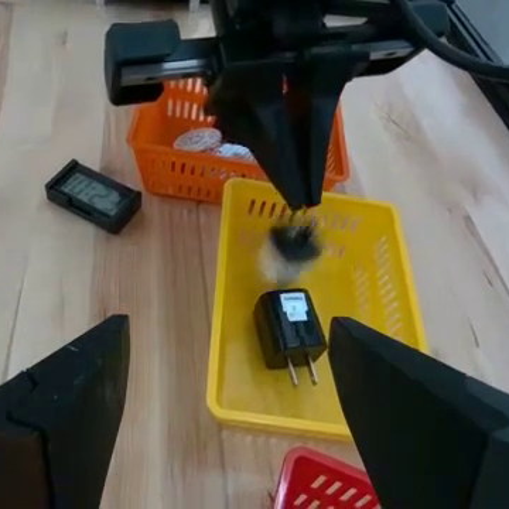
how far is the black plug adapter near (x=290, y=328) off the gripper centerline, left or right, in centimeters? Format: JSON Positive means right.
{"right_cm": 4.7}

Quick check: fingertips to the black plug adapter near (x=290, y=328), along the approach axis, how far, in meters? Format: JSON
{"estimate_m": 0.135}

